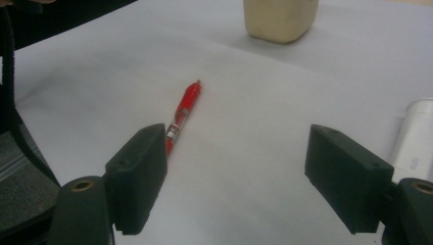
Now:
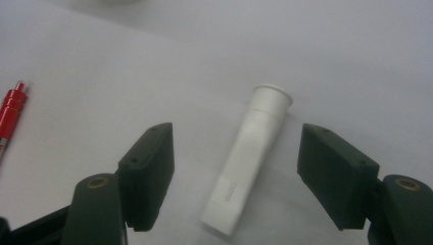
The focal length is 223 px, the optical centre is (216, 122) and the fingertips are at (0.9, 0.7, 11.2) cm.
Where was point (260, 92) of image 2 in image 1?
[423, 103]
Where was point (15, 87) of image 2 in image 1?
[196, 81]
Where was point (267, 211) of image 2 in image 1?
out of view
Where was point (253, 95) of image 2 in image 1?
[413, 107]
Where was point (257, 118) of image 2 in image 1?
[427, 117]
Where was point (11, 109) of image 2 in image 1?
[194, 95]
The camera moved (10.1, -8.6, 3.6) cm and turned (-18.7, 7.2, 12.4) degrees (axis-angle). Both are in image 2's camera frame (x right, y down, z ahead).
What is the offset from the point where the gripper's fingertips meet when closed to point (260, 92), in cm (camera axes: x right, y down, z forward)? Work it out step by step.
Match in image 1: (423, 103)
Lens distortion: small
Corrected for the turn = (423, 103) rotated by (18.7, -7.2, -12.4) degrees = (379, -12)
Parallax in x = 379 - 260 = 119 px
Pixels from centre = 379 - 216 = 163 px
Depth = (focal length * move right - pixels from centre * move ahead) / parallax = (223 * 10.1 - 163 * 3.6) / 119 = (2252.3 - 586.8) / 119 = 1665.5 / 119 = 14.0 cm
Right of the camera = (x - centre x) * depth / focal length = (260 - 216) * 14.0 / 223 = 2.8 cm
Down from the camera = (y - centre y) * depth / focal length = (92 - 122) * 14.0 / 223 = -1.9 cm
From the fingertips = (right, down, depth) - fingertips = (2.8, -1.9, 14.0) - (0.9, 0.7, 11.2) = (1.9, -2.6, 2.8) cm
Between the fingers? no
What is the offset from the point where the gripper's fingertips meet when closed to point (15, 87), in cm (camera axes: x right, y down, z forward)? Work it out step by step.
Match in image 1: (196, 81)
Lens distortion: small
Corrected for the turn = (196, 81) rotated by (18.7, -7.2, -12.4) degrees = (145, 6)
Parallax in x = 145 - 15 = 130 px
Pixels from centre = 145 - 216 = -71 px
Depth = (focal length * move right - pixels from centre * move ahead) / parallax = (223 * 10.1 - (-71) * 3.6) / 130 = (2252.3 - (-255.6)) / 130 = 2507.9 / 130 = 19.3 cm
Right of the camera = (x - centre x) * depth / focal length = (15 - 216) * 19.3 / 223 = -17.4 cm
Down from the camera = (y - centre y) * depth / focal length = (87 - 122) * 19.3 / 223 = -3.0 cm
From the fingertips = (right, down, depth) - fingertips = (-17.4, -3.0, 19.3) - (0.9, 0.7, 11.2) = (-18.3, -3.7, 8.1) cm
Between the fingers? no
